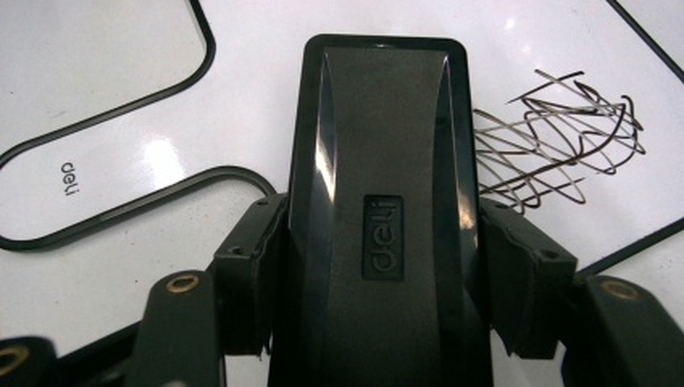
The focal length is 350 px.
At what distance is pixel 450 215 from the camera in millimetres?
76

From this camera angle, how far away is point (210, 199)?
12.3 cm

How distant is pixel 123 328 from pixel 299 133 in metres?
0.080

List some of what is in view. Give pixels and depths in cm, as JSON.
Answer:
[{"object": "eraser", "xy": [379, 162], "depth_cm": 8.0}, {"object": "scribble", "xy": [565, 128], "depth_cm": 12.8}]

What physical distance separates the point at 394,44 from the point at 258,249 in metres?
0.063

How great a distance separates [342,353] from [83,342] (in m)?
0.090

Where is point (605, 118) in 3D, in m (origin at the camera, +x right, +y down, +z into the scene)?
(0.098, -0.028, 0.129)

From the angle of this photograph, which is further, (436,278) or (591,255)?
(591,255)

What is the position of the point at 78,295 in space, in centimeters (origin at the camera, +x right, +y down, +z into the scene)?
(-8.5, 3.3, 11.3)

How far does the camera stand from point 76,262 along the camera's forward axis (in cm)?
11.6

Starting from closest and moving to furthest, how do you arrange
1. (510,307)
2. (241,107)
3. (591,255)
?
(510,307), (591,255), (241,107)

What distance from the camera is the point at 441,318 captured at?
68 millimetres

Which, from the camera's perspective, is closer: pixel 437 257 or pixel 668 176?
pixel 437 257

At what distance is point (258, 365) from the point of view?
9.2 centimetres

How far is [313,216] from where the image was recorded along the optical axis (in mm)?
76

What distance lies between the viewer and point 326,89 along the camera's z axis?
0.087 m

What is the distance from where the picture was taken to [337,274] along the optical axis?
0.071 meters

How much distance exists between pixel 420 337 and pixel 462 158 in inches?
1.57
